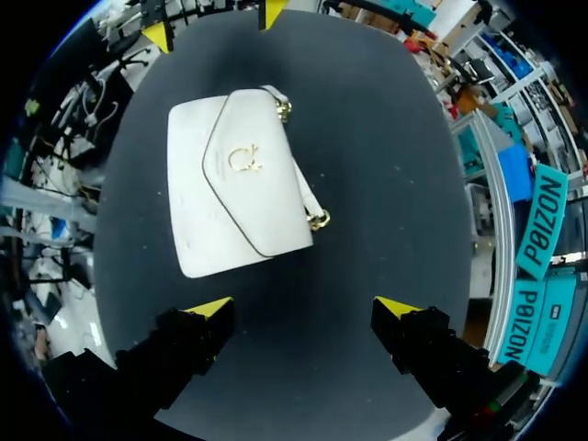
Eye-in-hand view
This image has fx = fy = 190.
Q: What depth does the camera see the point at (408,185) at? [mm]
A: I'd estimate 269 millimetres.
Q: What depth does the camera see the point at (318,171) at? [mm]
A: I'd estimate 245 millimetres.
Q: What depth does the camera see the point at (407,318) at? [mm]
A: I'd estimate 73 millimetres.
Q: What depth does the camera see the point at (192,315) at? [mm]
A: I'd estimate 69 millimetres.
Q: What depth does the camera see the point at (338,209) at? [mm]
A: I'd estimate 244 millimetres.
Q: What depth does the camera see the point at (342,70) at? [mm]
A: I'd estimate 280 millimetres.
